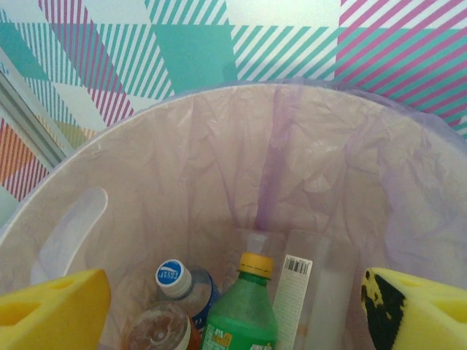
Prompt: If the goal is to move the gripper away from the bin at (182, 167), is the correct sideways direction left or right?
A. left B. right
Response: B

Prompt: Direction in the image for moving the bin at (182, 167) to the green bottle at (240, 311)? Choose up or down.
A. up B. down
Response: B

